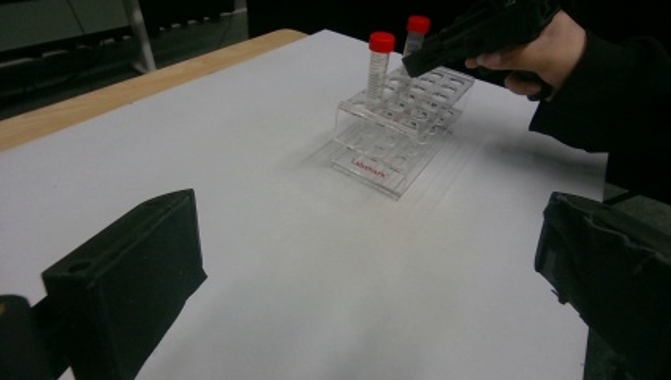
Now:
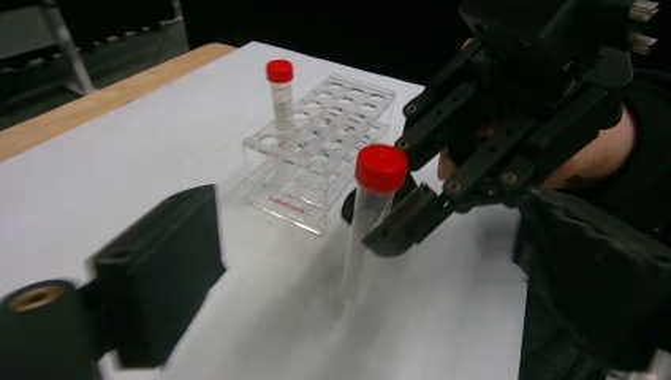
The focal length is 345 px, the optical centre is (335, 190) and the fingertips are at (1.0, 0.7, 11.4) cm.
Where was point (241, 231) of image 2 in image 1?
[320, 191]
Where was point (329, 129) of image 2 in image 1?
[415, 102]
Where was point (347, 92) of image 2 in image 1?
[428, 75]
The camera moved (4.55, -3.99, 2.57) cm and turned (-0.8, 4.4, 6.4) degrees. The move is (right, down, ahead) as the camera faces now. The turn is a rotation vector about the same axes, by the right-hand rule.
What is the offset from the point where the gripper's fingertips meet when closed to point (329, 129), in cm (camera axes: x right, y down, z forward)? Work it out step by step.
Match in image 1: (415, 102)
Lens distortion: small
Without the rotation = (415, 102) rotated by (0.8, -4.4, -6.4) degrees = (377, 91)
Parallax in x = 377 - 329 = 48 px
Pixels from centre = 377 - 335 = 42 px
Depth = (focal length * move right - pixels from centre * move ahead) / parallax = (345 * 4.55 - 42 * 2.57) / 48 = (1569.75 - 107.94) / 48 = 1461.81 / 48 = 30.5 cm
Right of the camera = (x - centre x) * depth / focal length = (329 - 335) * 30.5 / 345 = -0.5 cm
Down from the camera = (y - centre y) * depth / focal length = (129 - 190) * 30.5 / 345 = -5.4 cm
From the fingertips = (right, down, depth) - fingertips = (-0.5, -5.4, 30.5) - (1.0, 0.7, 11.4) = (-1.5, -6.1, 19.1) cm
Between the fingers? no
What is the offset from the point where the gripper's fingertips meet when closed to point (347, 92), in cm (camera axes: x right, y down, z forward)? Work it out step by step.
Match in image 1: (428, 75)
Lens distortion: small
Without the rotation = (428, 75) rotated by (0.8, -4.4, -6.4) degrees = (387, 63)
Parallax in x = 387 - 347 = 40 px
Pixels from centre = 387 - 335 = 52 px
Depth = (focal length * move right - pixels from centre * move ahead) / parallax = (345 * 4.55 - 52 * 2.57) / 40 = (1569.75 - 133.64) / 40 = 1436.11 / 40 = 35.9 cm
Right of the camera = (x - centre x) * depth / focal length = (347 - 335) * 35.9 / 345 = 1.2 cm
Down from the camera = (y - centre y) * depth / focal length = (92 - 190) * 35.9 / 345 = -10.2 cm
From the fingertips = (right, down, depth) - fingertips = (1.2, -10.2, 35.9) - (1.0, 0.7, 11.4) = (0.2, -10.9, 24.5) cm
Between the fingers? no
